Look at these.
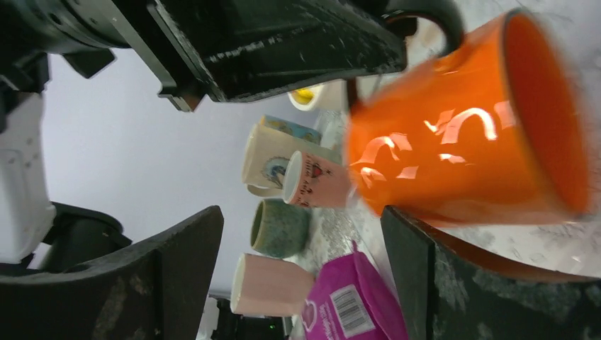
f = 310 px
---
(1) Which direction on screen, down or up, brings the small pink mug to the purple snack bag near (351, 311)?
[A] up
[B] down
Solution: [B]
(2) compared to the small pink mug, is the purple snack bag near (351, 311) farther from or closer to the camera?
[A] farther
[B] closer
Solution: [B]
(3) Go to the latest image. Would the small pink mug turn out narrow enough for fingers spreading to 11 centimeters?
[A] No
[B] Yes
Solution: [B]
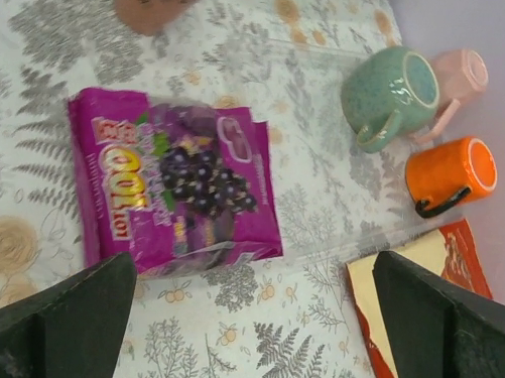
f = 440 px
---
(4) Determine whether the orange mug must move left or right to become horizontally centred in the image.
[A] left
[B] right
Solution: [A]
